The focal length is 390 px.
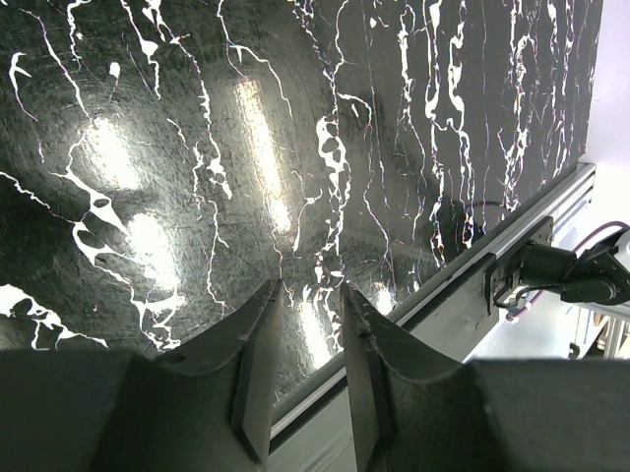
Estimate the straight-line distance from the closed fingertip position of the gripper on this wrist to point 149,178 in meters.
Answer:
0.12

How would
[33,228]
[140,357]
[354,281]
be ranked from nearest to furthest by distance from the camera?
[140,357]
[33,228]
[354,281]

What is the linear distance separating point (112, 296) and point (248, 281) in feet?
0.28

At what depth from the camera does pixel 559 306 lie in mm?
770

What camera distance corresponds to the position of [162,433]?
4.2 centimetres

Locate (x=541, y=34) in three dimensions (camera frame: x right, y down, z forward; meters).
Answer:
(0.274, -0.249, 0.461)

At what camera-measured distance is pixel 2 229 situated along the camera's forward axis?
0.17 meters

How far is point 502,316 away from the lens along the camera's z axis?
1.882 ft

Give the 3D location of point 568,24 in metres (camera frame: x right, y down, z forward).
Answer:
(0.333, -0.285, 0.502)

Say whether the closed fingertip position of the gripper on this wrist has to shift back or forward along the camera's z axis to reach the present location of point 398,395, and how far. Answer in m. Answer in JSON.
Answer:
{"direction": "back", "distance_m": 0.102}

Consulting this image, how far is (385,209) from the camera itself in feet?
1.13

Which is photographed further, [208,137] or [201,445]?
[208,137]

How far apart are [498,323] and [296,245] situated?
16.63 inches

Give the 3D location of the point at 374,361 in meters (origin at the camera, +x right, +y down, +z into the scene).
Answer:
(0.011, 0.023, 0.073)

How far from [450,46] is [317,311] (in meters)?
0.27

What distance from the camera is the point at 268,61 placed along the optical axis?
0.24 m

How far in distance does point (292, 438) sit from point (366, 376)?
302mm

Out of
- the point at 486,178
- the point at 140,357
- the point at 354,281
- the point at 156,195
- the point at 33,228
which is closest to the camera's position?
the point at 140,357

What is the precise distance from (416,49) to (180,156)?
8.84 inches

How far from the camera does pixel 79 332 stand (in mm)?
202

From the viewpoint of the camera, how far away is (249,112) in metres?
0.24

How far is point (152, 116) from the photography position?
0.660 feet

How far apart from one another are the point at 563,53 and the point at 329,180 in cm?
44.1

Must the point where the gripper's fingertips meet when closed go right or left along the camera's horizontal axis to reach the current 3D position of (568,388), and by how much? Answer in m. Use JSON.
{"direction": "right", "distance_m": 0.024}

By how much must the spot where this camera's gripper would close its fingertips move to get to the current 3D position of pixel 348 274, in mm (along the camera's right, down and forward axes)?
(30, 11, 183)

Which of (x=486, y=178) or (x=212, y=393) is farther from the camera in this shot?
(x=486, y=178)

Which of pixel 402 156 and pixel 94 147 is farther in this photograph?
pixel 402 156
